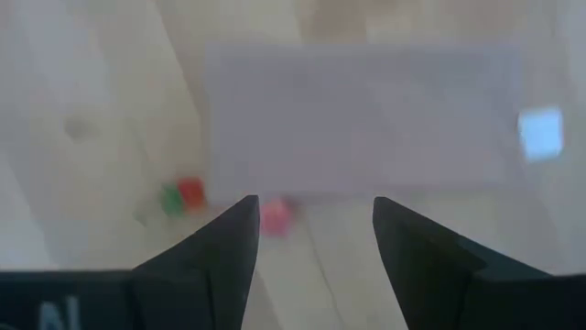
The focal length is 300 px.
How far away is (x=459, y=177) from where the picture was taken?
0.224m

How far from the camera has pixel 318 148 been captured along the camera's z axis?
0.210m

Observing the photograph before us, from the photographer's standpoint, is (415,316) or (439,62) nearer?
(415,316)

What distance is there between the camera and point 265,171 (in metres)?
0.200

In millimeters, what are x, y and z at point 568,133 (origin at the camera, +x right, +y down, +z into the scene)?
(216, -25, 230)

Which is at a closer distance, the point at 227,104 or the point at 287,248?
the point at 227,104

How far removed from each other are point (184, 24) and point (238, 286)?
0.662 ft

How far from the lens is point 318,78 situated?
211 mm

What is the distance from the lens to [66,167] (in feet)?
0.696

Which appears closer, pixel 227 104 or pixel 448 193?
pixel 227 104

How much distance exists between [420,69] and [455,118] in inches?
1.78

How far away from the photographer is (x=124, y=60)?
8.37 inches

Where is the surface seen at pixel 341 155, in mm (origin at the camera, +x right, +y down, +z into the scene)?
(34, -8, 214)

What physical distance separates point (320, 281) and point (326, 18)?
197 millimetres

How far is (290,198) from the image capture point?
0.688ft

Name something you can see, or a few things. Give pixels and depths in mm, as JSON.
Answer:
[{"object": "board", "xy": [356, 119], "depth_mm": 215}]

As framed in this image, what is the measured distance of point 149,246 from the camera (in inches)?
8.53

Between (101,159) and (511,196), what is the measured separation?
1.018 ft
